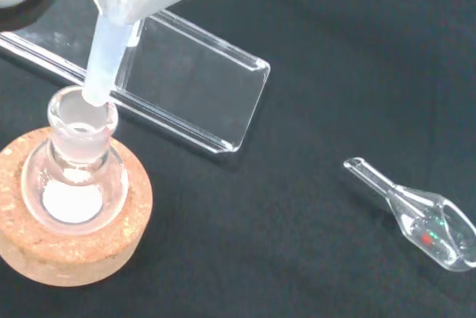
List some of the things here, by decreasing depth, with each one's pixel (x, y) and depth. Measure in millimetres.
- pear-shaped glass flask: [430, 222]; 352 mm
- clear glass flask: [75, 182]; 247 mm

